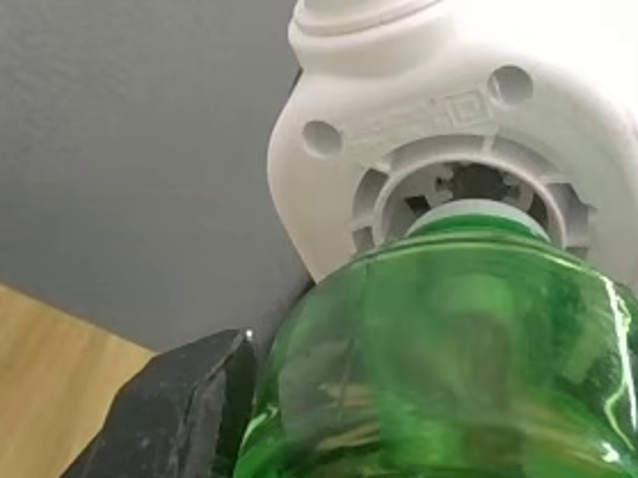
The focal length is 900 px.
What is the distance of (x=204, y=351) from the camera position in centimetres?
9.1

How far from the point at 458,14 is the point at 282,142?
0.029 meters

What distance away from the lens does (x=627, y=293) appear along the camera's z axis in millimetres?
92

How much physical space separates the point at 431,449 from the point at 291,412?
0.015 meters

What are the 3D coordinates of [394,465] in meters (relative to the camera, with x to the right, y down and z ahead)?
(0.006, 0.018, 0.073)

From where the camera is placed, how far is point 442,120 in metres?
0.115

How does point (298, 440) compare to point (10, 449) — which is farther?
point (10, 449)

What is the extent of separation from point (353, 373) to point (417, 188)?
46mm

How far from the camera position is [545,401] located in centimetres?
7.4

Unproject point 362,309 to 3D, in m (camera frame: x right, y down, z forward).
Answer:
(0.004, 0.007, 0.089)

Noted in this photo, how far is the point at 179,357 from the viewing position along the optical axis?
0.089 metres

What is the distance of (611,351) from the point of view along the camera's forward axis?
0.083 metres

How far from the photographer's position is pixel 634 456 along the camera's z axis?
7.2 cm

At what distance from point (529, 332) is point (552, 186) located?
0.039 meters

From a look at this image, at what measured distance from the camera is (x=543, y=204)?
11.8cm

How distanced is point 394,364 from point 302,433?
1.0 cm

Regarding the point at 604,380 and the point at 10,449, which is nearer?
the point at 604,380

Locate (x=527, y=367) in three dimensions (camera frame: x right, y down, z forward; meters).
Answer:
(0.018, 0.011, 0.078)

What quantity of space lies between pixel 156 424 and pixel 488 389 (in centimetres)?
2.8

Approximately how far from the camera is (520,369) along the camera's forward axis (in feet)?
0.255
